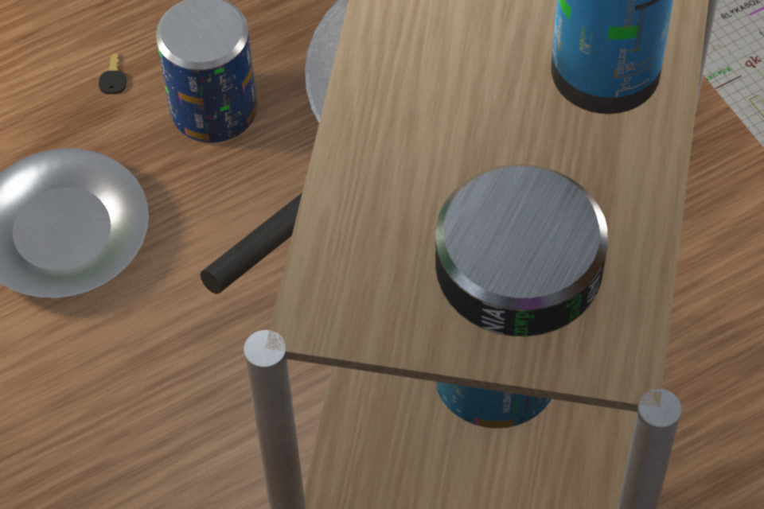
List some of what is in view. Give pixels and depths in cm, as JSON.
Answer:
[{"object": "plate", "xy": [68, 222], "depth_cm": 159.9}, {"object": "key", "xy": [112, 79], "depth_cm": 167.6}]

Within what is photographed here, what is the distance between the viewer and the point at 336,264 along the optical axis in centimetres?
99.7

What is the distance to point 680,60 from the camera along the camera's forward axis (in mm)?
1061

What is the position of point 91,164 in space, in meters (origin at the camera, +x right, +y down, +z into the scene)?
(-0.240, -0.075, 1.618)

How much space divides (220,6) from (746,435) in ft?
1.759

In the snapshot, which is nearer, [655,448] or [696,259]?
[655,448]

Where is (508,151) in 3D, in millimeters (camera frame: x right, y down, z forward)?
(66, -54, 1031)

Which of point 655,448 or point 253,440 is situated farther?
point 253,440

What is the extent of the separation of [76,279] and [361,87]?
56.8cm

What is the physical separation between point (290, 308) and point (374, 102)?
134 mm

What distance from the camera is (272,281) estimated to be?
1.570 meters

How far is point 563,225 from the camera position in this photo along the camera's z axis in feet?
3.166

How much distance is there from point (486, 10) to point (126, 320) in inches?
22.50

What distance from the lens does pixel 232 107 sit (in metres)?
1.605

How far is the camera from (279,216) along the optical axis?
1.530m

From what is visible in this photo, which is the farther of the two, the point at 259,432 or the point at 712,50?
the point at 712,50

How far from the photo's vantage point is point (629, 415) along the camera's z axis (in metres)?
1.220

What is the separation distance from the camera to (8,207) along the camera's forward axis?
1.602 meters
